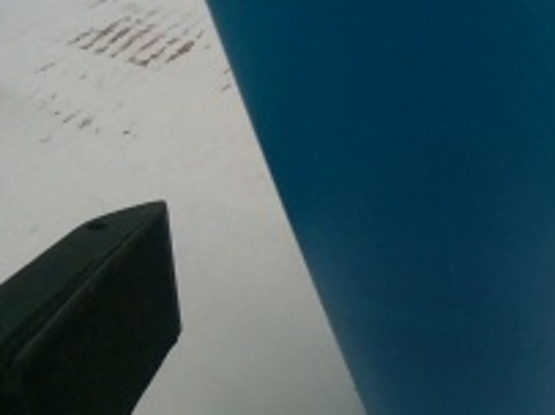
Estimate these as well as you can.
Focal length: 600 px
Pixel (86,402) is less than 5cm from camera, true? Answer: No
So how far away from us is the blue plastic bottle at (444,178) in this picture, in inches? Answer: 2.0in
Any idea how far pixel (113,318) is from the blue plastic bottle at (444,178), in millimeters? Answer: 48mm
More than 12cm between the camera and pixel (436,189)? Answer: No
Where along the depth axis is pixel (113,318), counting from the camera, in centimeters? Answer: 8.0cm
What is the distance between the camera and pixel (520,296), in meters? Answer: 0.061m
